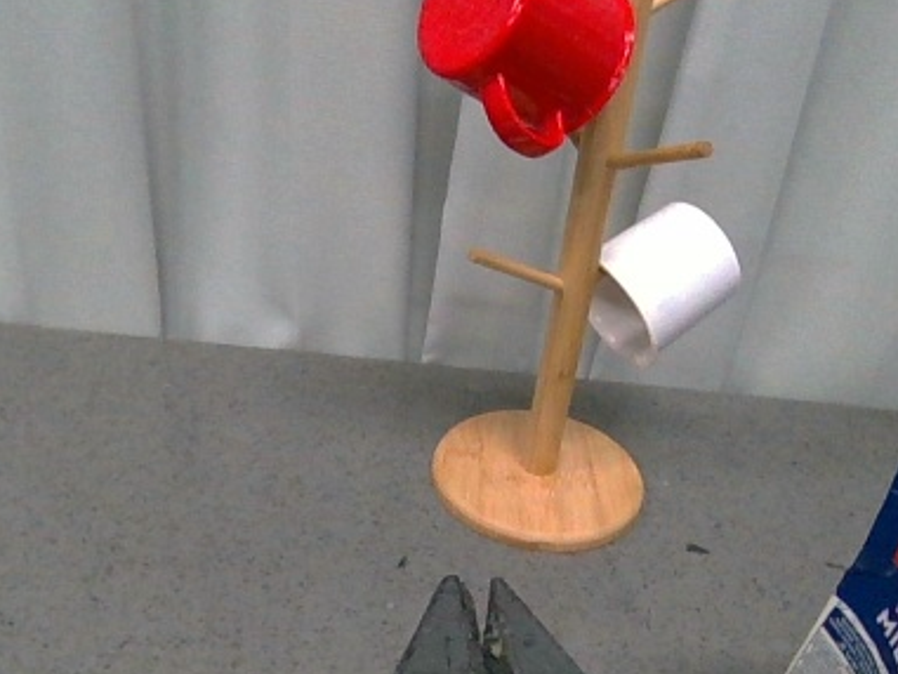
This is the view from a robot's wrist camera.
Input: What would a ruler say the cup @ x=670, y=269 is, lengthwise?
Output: The real-world length of the cup @ x=670, y=269 comes to approximately 88mm.
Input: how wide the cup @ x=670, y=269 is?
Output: The breadth of the cup @ x=670, y=269 is about 63mm.
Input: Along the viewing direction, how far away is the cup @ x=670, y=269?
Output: The camera is separated from the cup @ x=670, y=269 by 499mm.
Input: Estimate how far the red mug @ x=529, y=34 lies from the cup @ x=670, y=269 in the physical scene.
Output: A string stretched from the cup @ x=670, y=269 to the red mug @ x=529, y=34 would measure 168mm.
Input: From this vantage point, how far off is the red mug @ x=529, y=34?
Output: From where the picture was taken, the red mug @ x=529, y=34 is about 382mm away.
